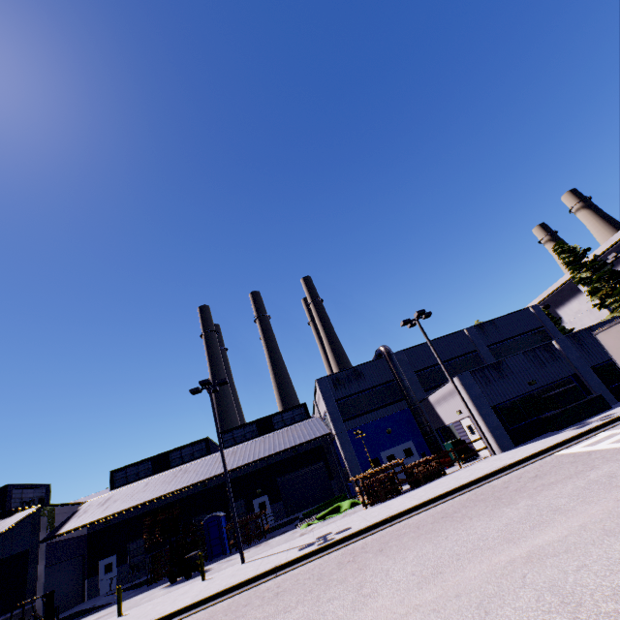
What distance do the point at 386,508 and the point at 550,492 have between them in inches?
337

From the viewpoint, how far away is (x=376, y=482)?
18.3m

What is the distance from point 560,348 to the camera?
21797 mm

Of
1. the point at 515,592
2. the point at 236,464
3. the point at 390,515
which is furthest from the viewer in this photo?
the point at 236,464

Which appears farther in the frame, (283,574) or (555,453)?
(555,453)

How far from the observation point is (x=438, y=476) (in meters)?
18.7

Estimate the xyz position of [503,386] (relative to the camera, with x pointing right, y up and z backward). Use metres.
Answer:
(12.89, -5.07, -20.67)

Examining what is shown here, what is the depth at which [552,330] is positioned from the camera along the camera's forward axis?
31.3 metres

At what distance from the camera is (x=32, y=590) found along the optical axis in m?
22.4

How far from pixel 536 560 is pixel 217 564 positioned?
71.9 feet

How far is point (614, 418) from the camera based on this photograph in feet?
50.2

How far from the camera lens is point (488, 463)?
656 inches

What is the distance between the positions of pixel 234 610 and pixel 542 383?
21509 mm

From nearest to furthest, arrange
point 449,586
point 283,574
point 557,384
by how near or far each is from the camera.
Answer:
point 449,586 < point 283,574 < point 557,384

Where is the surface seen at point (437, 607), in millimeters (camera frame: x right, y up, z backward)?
(2279, -5330, -5547)

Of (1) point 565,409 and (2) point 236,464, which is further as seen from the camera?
(2) point 236,464

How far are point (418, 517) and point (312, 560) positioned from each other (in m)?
4.54

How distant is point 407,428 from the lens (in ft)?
88.2

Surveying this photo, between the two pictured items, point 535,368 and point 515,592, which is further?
point 535,368

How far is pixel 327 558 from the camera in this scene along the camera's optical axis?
1173 centimetres

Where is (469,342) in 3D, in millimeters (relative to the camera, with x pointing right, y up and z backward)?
(15872, -3232, -30875)

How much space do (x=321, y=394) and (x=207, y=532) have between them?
13960mm

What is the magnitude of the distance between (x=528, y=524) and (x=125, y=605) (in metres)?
23.5
